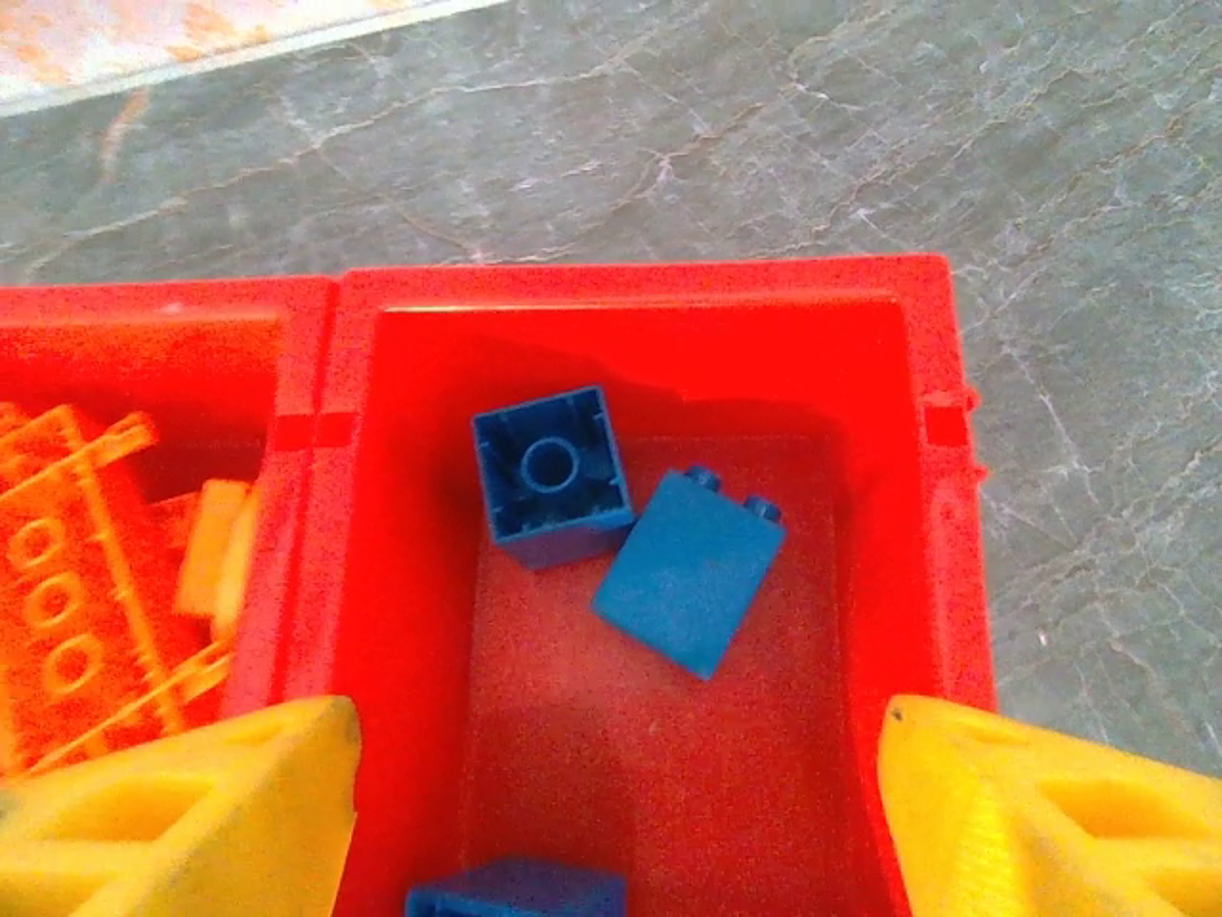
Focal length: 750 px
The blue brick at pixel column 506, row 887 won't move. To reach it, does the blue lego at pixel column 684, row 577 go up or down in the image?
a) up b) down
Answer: b
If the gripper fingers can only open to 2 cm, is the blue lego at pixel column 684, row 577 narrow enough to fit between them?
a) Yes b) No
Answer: b
